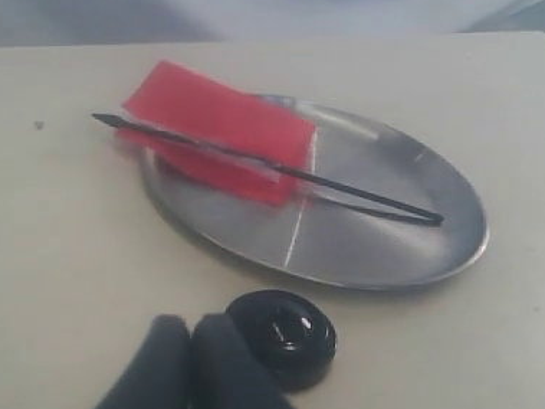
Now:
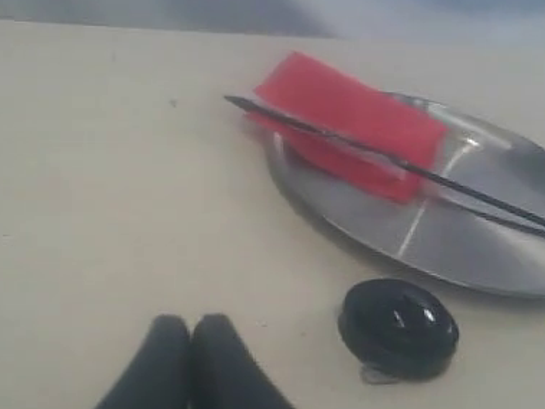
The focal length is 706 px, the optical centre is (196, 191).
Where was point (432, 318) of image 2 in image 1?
[309, 326]
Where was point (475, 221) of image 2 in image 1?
[349, 215]
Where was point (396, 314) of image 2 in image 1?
[274, 326]
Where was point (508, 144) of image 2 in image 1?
[375, 135]
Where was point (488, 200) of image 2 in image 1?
[359, 194]
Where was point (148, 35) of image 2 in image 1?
[10, 55]
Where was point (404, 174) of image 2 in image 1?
[279, 177]
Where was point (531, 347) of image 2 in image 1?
[408, 338]
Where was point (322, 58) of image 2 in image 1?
[193, 64]
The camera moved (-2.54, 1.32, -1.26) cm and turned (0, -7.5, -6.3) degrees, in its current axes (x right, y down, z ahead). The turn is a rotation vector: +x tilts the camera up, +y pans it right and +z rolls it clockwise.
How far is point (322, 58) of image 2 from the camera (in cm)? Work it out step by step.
Same point in image 1: (193, 64)
Lens distortion: small
With the camera's turn undone = (193, 64) rotated by (0, 7.5, 6.3) degrees = (300, 68)
Shift in x = 300 - 322 = -22 px
Pixels from centre = 300 - 196 = 104 px
Depth = (focal length · move right - pixels from centre · move ahead) / shift = (706 · (-2.54) - 104 · (-1.26)) / (-22) = (-1793.24 - (-131.04)) / (-22) = -1662.2 / (-22) = 75.6 cm
